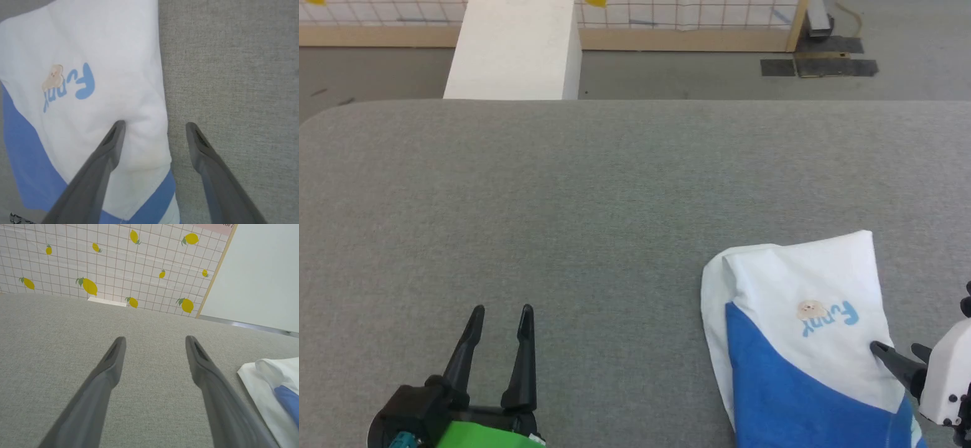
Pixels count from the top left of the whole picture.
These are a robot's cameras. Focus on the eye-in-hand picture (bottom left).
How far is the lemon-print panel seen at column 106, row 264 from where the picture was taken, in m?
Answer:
0.793
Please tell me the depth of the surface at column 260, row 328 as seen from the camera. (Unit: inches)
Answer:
49.9
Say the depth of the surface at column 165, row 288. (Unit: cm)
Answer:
87.7
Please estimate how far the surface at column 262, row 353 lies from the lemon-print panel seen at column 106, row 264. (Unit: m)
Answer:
0.783
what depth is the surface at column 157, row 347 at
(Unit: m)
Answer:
0.285
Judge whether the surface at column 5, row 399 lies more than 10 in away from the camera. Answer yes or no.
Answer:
no
